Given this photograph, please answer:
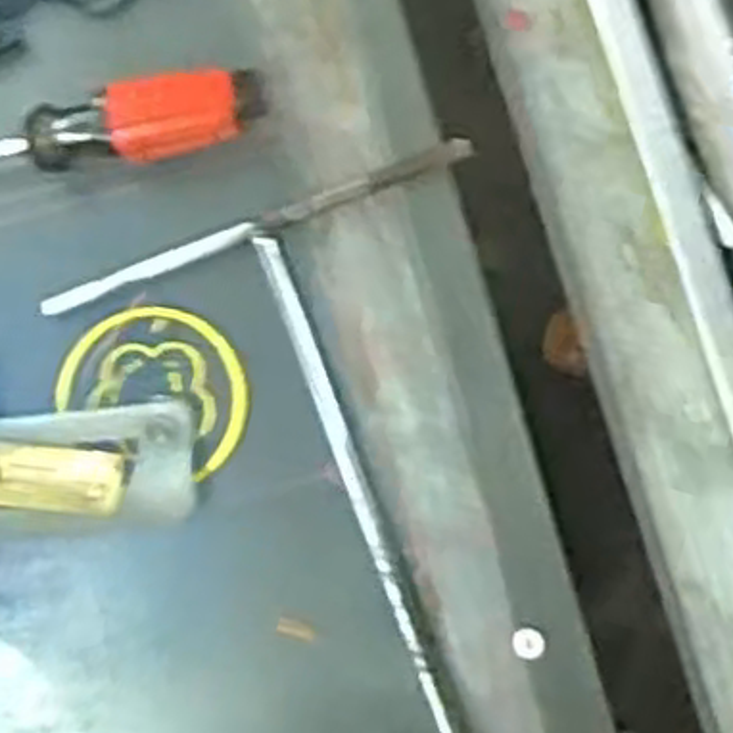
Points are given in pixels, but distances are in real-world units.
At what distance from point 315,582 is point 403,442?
0.069 meters

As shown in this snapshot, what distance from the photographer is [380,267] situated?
1.877 feet

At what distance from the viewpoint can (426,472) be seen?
1.834 ft

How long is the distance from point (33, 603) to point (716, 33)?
15.09 inches

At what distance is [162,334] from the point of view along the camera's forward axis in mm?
562

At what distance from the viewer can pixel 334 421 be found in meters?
0.554

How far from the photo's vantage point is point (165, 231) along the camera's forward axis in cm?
56.1

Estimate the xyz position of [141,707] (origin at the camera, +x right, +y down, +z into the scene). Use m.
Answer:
(-0.094, 0.140, 0.555)

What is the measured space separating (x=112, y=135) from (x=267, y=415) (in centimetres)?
13.7

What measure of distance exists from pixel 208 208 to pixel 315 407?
3.97 inches

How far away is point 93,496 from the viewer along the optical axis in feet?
1.790

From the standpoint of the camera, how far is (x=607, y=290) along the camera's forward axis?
1.865ft

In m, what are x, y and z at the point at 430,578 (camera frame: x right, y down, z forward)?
(0.027, 0.088, 0.554)

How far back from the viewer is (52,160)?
0.552m

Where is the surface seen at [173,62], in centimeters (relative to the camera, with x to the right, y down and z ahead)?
(-8.8, -13.9, 57.4)

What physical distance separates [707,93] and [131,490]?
30.2cm

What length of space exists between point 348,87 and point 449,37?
0.325 meters

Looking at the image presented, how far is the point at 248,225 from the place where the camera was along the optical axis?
1.825 feet
